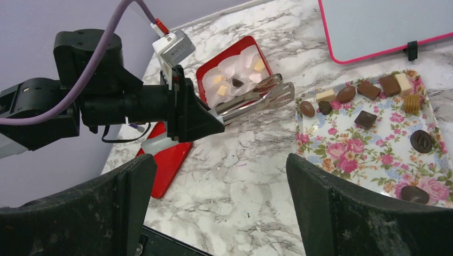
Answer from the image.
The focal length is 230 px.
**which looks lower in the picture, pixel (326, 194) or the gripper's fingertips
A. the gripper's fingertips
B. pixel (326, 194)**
B.

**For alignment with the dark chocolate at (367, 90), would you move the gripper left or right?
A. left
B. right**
B.

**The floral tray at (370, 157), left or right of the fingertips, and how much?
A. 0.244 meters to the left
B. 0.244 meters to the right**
B.

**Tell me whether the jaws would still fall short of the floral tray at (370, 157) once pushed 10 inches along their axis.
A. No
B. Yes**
A.

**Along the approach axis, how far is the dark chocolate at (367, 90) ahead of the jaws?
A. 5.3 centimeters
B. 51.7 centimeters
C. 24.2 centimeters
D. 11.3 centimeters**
C.

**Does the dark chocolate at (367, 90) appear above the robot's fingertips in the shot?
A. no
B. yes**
B.

